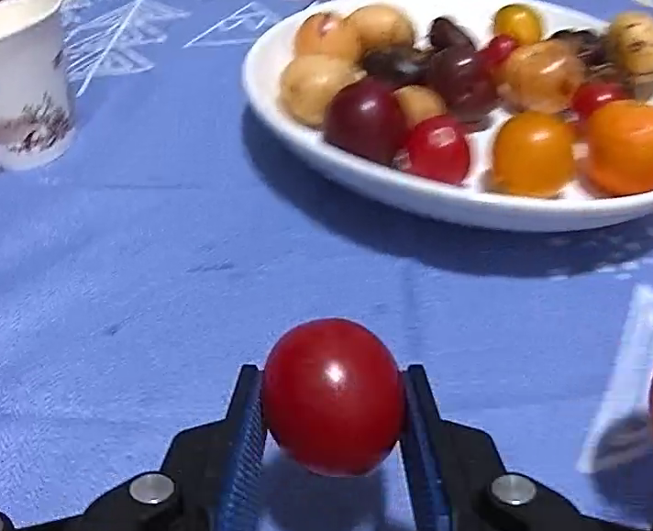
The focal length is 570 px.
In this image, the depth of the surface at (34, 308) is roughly 20.4 cm.
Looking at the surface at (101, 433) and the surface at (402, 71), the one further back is the surface at (402, 71).
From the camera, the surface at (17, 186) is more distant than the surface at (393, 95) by 3.8 cm.
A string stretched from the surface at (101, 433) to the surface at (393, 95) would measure 17.2 cm.
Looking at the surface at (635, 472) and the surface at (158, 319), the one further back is the surface at (158, 319).
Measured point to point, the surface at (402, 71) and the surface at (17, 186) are 21.3 cm apart.
